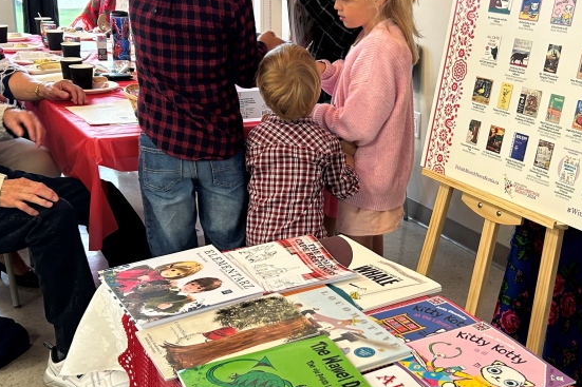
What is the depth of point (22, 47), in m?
3.494
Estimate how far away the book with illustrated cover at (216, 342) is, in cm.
112.1
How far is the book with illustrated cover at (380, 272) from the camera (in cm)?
135.7
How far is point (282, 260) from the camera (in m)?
1.392
